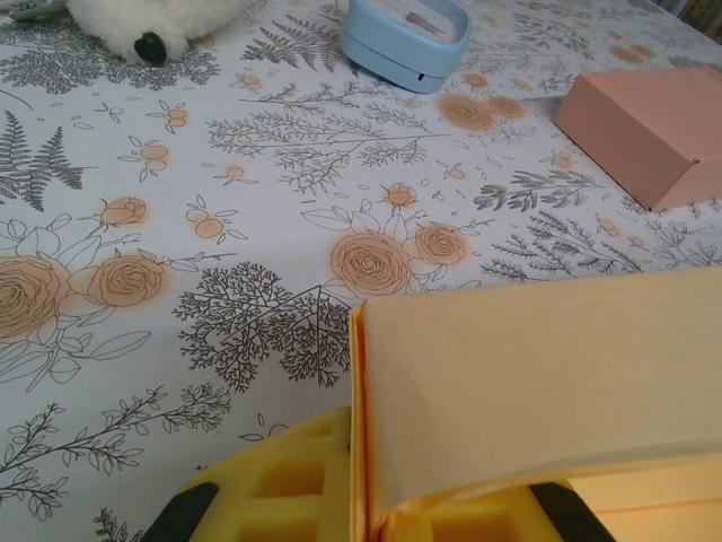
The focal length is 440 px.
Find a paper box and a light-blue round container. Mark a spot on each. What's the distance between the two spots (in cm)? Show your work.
Paper box: pixel (542, 384), depth ≈ 6.1 cm
Light-blue round container: pixel (404, 34), depth ≈ 29.2 cm
Difference in the image plane ≈ 17.4 cm
Depth difference = 29.2 − 6.1 = 23.1 cm
Distance = √(difference in the image plane² + depth difference²) = √(17.4² + 23.1²) = 28.9 cm
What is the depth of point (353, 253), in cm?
21.5
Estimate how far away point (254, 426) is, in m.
0.155
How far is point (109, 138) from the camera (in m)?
0.230
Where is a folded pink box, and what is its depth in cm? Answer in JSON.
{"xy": [654, 130], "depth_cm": 27.7}
